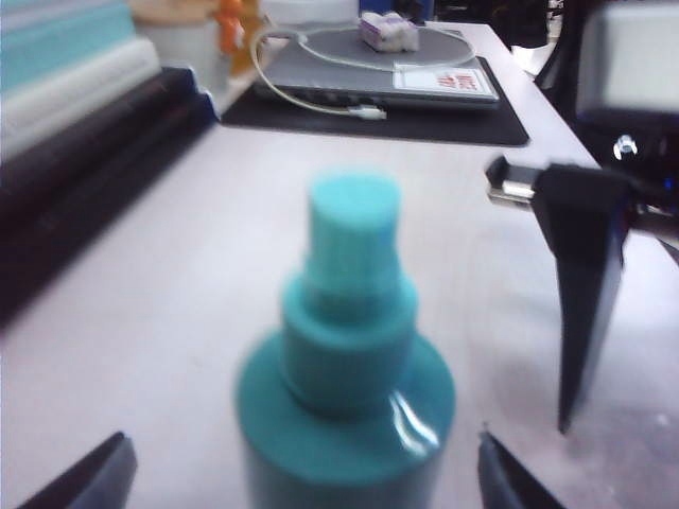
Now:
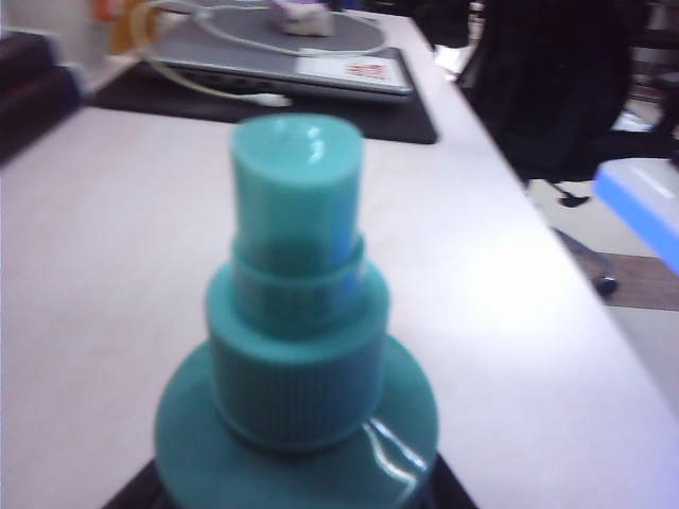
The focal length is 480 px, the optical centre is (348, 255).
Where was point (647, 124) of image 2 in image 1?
out of view
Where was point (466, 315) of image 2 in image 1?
hidden
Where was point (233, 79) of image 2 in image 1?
[336, 96]
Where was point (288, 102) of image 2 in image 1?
[384, 115]
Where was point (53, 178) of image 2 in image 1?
[204, 186]
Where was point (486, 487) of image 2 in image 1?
[584, 428]
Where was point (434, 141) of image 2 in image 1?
[523, 144]
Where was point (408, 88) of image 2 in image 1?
[496, 96]
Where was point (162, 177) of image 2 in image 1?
[288, 183]
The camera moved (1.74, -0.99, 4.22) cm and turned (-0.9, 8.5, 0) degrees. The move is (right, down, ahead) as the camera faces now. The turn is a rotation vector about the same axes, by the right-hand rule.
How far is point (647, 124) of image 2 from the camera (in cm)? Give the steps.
Match in image 1: out of view, so can't triangulate
Estimated depth ≈ 114.5 cm
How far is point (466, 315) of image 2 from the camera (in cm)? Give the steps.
Match in image 1: hidden, so can't triangulate
Estimated depth ≈ 21.2 cm
